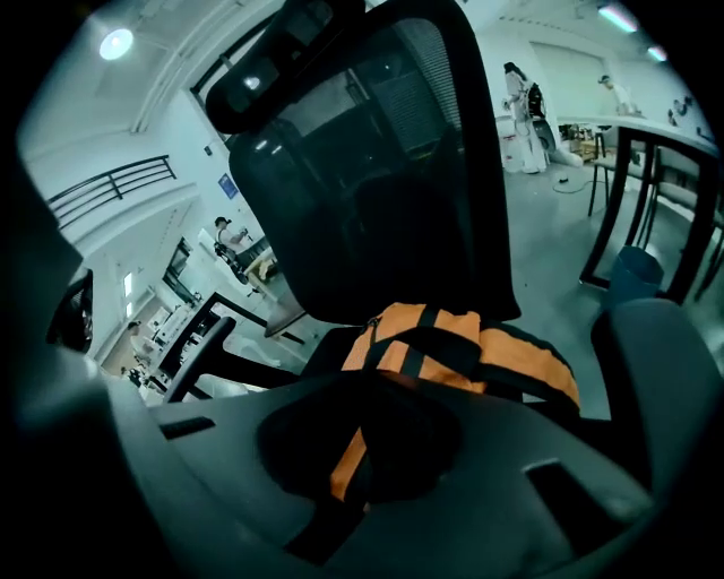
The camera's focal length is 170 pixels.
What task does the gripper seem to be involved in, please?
Handling an orange and black bag

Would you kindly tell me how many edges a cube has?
Twelve edges

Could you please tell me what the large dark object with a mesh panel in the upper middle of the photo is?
The back of an office chair

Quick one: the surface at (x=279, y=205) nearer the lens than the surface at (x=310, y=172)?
Nope

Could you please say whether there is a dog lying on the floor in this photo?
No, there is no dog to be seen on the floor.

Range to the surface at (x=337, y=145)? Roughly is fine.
Approximately 209 millimeters

